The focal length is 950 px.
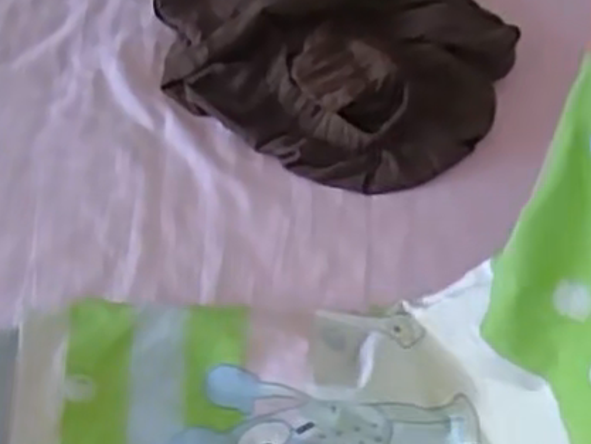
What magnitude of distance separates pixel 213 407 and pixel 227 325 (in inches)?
2.75

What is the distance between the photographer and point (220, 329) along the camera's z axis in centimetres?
79.6

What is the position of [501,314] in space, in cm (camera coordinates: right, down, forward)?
(14.5, 6.5, 68.0)

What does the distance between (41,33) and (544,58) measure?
20.15 inches

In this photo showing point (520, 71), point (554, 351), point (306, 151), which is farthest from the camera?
point (520, 71)

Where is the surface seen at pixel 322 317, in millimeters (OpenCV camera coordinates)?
(23, 82, 814)

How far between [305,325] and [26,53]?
1.321 ft

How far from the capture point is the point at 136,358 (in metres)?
0.78

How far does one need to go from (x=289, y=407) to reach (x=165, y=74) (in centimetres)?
35.4

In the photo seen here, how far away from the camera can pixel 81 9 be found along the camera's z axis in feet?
3.17

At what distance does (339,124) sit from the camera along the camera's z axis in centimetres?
88.9

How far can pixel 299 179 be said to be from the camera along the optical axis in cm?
88.7

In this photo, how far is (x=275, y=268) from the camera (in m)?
0.84

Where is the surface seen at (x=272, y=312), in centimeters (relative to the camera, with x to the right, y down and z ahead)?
(-2.0, 7.8, 80.9)

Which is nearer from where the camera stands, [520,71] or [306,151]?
[306,151]

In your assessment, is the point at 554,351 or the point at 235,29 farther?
the point at 235,29

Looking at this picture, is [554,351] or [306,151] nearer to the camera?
[554,351]

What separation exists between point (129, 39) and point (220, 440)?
1.388 ft

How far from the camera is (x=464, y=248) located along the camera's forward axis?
0.87m

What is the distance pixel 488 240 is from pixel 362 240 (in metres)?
0.11

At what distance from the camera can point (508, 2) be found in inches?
39.90

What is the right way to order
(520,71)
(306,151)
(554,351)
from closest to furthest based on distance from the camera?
(554,351) < (306,151) < (520,71)

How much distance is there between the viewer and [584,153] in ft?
1.94
